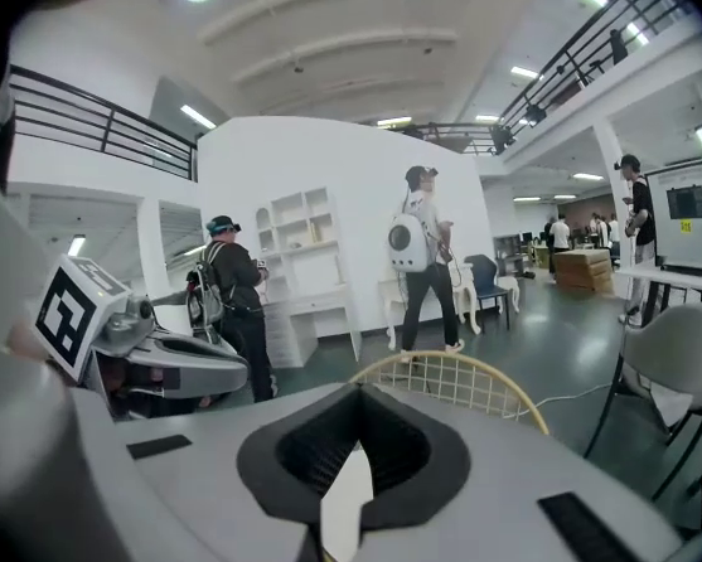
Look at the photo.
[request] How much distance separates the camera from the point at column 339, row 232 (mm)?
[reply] Somewhere near 2270 mm.
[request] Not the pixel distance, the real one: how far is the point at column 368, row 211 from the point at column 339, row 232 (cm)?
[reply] Just about 43.1 cm.
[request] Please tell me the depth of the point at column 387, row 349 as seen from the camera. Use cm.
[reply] It's 195.1 cm away.
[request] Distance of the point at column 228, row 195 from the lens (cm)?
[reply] 238.1 cm, roughly.
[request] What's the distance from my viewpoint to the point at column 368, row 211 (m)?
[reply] 2.215 m or so.
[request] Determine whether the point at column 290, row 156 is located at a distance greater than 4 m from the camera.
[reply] no
